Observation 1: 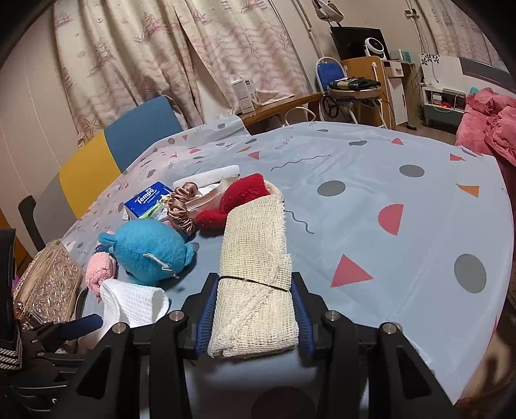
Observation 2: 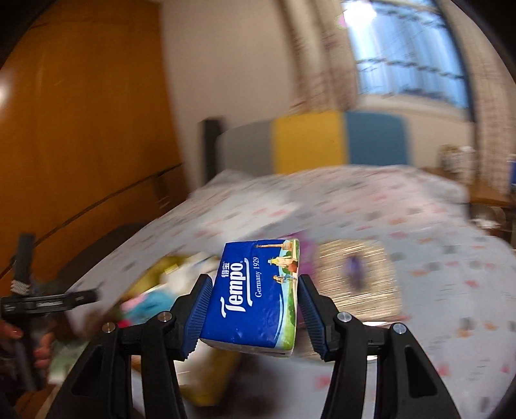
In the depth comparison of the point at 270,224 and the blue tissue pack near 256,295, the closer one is the blue tissue pack near 256,295.
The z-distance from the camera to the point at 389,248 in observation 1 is 4.4 inches.
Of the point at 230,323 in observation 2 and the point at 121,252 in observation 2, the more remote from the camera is the point at 121,252 in observation 2.
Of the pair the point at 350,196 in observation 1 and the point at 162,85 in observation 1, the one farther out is the point at 162,85 in observation 1.
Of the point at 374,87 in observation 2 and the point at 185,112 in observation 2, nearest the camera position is the point at 374,87 in observation 2.
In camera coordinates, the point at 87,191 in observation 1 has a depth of 29.7 inches.
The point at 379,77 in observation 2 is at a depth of 33.2 inches.
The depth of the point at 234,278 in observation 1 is 4.2 inches.
